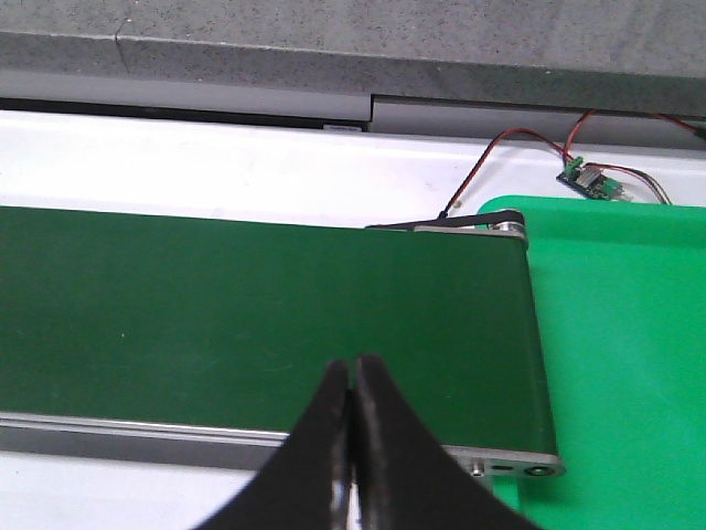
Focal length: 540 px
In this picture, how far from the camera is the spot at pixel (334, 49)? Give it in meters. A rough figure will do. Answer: 0.47 m
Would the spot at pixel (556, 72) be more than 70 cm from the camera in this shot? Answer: nope
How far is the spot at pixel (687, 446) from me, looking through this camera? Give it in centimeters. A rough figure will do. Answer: 35 cm
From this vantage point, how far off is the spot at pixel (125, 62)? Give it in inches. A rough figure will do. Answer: 19 in
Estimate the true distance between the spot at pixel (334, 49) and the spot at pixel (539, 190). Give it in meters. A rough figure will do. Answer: 0.22 m
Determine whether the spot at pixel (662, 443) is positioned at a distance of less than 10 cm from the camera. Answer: nope
